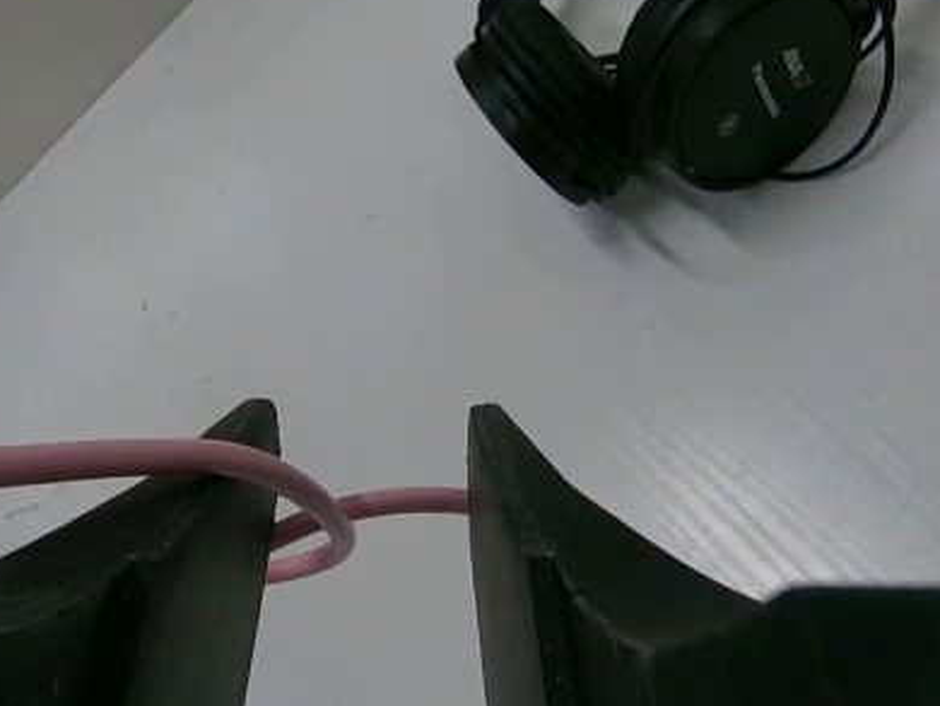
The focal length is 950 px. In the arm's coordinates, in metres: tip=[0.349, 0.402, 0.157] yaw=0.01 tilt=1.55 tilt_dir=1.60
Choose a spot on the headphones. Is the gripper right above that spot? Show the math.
Headphones: pixel (731, 71)
Going straight down, the gripper lands at: (677, 660)
Offset right in the image ≈ 0.059 m
Offset up in the image ≈ 0.134 m
Image right, in the arm's axes = (cos(yaw), sin(yaw)) = (cos(0.01), sin(0.01)) = (1.000, 0.010)
Image up, in the arm's axes = (-sin(yaw), cos(yaw)) = (-0.010, 1.000)
Move = offset right × image right + offset up × image up = 0.059 × (1.000, 0.010) + 0.134 × (-0.010, 1.000) = (0.058, 0.135) m
Target = tip + move = (0.349, 0.402) + (0.058, 0.135) = (0.407, 0.537) m
Length of the move = √(0.058² + 0.135²) = 0.147 m
Lined up (within 0.02 m)? 0.147 ≥ 0.02, so no
